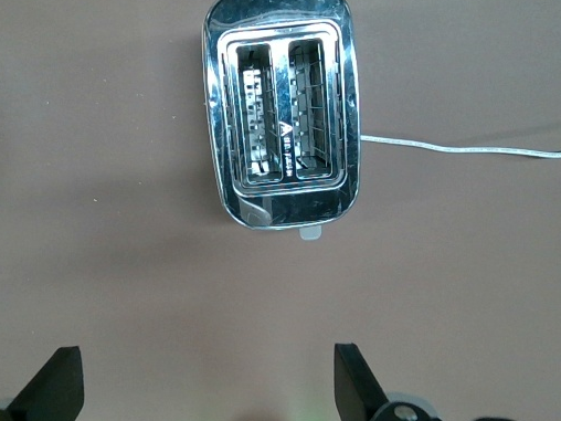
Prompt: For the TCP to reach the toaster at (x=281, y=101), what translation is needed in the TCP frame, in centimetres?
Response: right 5.8, up 12.5, forward 28.5

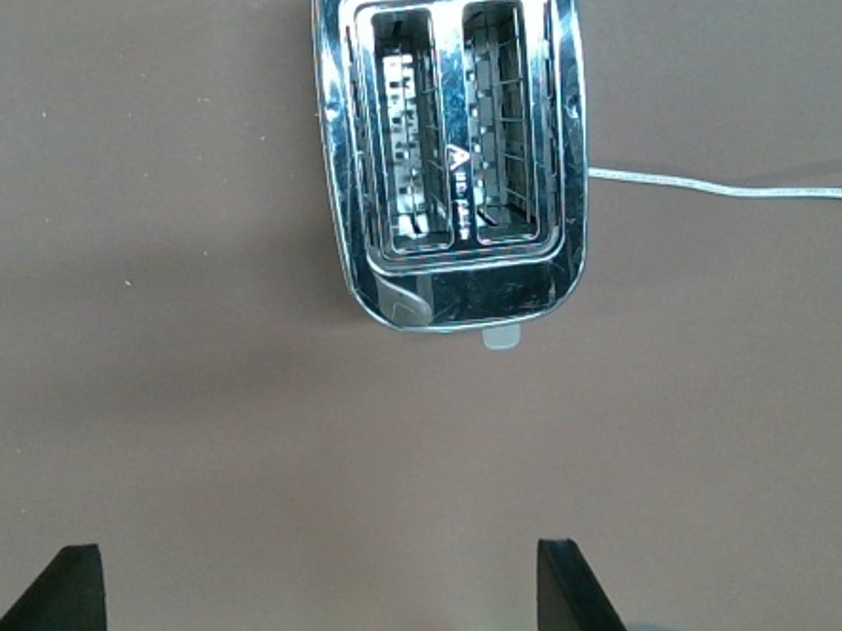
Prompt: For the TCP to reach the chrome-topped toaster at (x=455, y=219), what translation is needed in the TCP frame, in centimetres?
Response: right 6.5, up 6.8, forward 28.8

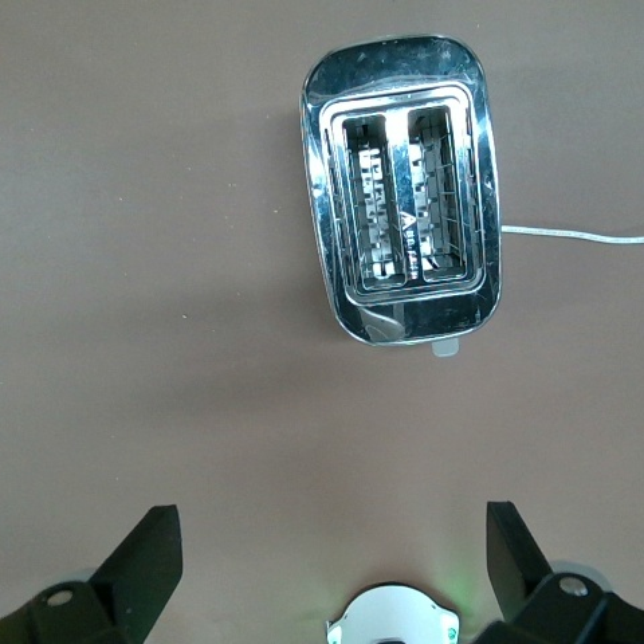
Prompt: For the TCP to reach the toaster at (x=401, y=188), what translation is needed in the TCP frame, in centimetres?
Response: right 4.1, up 14.0, forward 28.1

